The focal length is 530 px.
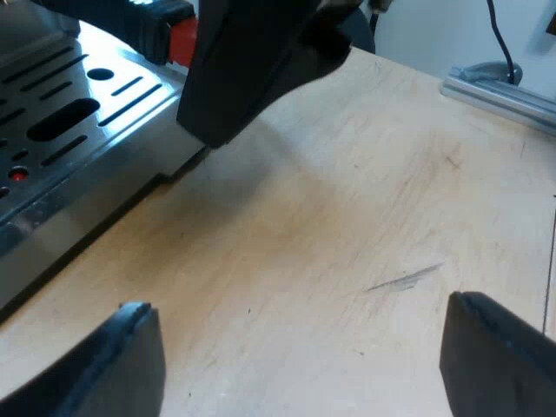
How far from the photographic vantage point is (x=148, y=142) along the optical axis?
345 millimetres

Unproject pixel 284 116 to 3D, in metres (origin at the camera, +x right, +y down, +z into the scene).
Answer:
(-0.001, -0.097, 0.486)

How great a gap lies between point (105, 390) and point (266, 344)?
22.4 centimetres

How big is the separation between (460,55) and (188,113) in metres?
1.268

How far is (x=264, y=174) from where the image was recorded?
1.383 feet

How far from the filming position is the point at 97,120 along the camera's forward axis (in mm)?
340

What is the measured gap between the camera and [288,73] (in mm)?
200

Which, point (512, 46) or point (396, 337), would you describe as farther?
point (512, 46)

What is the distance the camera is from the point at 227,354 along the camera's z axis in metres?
0.300

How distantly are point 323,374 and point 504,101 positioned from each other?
1.265 ft

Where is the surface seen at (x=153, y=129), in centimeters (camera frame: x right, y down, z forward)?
(-8.7, -6.1, 35.0)

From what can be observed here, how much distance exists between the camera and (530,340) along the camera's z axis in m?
0.092

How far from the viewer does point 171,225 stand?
1.193 feet

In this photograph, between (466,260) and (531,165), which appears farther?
(531,165)

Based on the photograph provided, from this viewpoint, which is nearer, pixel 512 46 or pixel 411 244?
pixel 411 244

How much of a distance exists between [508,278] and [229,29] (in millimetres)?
292

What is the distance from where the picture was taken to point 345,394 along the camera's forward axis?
29.4cm

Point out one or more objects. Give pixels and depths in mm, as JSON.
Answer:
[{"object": "table", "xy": [347, 217], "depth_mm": 402}]
